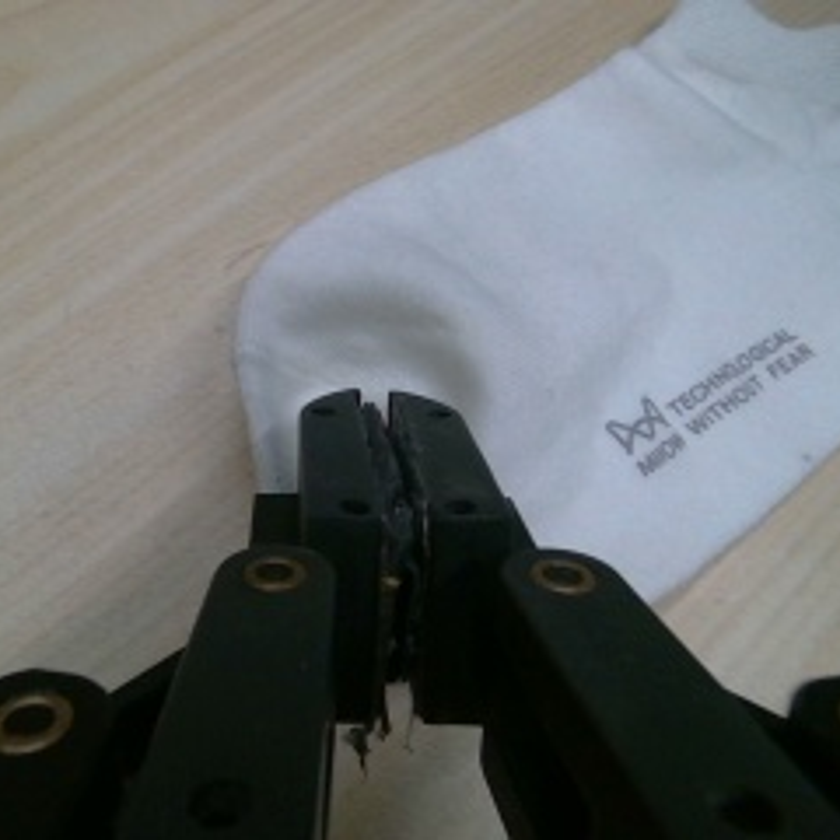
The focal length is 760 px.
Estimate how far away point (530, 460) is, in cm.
10.4
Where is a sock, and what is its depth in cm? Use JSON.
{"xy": [670, 274], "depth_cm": 13.9}
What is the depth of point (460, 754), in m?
0.096
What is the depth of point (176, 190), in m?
0.138
